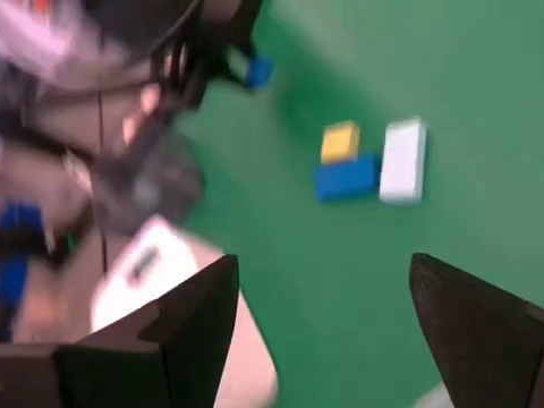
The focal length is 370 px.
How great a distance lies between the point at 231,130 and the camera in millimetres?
491

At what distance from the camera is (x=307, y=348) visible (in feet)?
0.972

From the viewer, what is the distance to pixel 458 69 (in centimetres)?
28.4

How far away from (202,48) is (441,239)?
283 mm

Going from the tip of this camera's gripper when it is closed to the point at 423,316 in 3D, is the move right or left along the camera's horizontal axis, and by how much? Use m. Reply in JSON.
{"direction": "right", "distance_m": 0.025}

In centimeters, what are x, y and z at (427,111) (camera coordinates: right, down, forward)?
(12.7, -7.5, 29.1)

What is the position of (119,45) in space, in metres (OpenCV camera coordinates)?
(-0.114, -0.118, 0.277)

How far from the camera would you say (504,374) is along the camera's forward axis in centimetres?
6.4

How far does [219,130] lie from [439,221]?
1.127 ft

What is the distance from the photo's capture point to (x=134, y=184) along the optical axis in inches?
24.85

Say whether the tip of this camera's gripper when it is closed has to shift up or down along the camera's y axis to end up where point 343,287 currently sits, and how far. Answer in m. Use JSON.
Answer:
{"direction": "down", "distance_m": 0.048}

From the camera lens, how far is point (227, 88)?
0.542 m

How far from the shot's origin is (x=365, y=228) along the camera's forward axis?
11.67 inches

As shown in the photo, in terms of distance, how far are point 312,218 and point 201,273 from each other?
0.844 feet

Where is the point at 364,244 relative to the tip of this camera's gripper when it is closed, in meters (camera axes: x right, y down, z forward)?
(0.060, 0.014, 0.184)

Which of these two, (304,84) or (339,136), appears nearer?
(339,136)

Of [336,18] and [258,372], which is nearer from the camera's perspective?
[258,372]

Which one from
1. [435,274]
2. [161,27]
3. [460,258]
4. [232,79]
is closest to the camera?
[435,274]

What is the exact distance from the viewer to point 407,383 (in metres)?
0.234

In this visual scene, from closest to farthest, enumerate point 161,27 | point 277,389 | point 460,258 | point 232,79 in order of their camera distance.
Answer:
point 460,258 < point 161,27 < point 277,389 < point 232,79

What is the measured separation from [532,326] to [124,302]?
399mm

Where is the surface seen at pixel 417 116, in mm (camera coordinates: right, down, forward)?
(120, -73, 296)

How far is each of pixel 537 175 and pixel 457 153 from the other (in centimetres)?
5.5

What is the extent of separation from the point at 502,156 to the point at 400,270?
0.104 meters

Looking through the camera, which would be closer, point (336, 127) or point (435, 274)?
point (435, 274)

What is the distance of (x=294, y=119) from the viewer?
1.341ft

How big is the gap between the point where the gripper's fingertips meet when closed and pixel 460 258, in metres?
0.170
